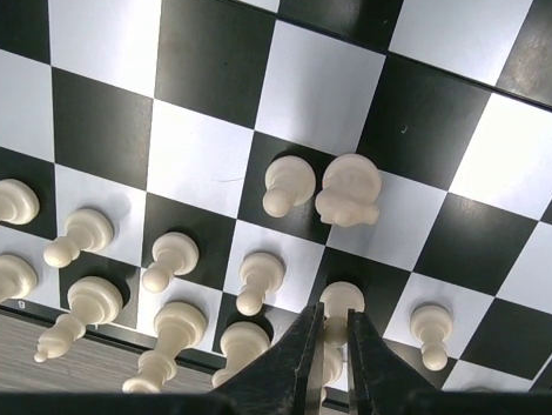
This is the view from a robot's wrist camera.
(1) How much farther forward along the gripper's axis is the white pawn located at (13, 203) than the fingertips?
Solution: Approx. 3.1 cm.
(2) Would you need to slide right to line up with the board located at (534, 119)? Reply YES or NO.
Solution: YES.
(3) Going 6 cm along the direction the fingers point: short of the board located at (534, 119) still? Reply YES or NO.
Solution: NO.
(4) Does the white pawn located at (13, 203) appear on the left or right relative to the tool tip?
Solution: Left.
